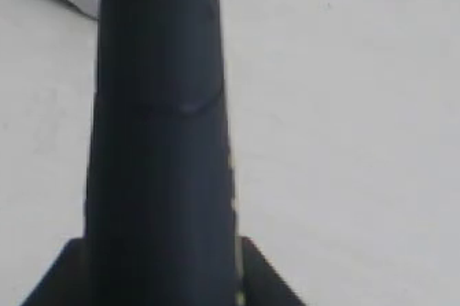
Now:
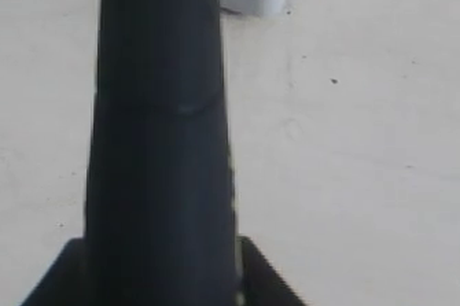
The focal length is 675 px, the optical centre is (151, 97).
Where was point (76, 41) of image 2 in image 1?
out of view
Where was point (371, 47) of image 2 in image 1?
hidden
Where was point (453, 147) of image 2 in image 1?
[253, 137]
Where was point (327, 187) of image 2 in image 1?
hidden
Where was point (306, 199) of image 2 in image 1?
hidden
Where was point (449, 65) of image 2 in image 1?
[257, 79]
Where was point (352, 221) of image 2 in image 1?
hidden
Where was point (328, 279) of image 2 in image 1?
hidden
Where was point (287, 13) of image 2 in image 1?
hidden
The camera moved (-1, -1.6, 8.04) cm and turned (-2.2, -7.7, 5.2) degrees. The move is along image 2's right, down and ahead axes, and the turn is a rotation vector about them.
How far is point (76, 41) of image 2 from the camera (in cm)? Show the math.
In image 1: out of view, so can't triangulate
Estimated depth ≈ 25.0 cm
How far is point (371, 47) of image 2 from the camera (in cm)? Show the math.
In image 1: hidden, so can't triangulate
Estimated depth ≈ 23.7 cm
